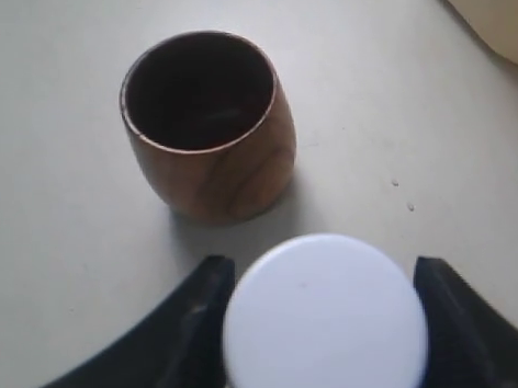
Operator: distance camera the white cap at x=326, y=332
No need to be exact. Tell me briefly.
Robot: The white cap at x=326, y=332 sits about 9 centimetres away.
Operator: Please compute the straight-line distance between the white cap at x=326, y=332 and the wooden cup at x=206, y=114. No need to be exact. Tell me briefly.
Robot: Just about 20 centimetres.
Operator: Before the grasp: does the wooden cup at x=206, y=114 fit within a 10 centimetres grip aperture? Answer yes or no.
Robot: Yes
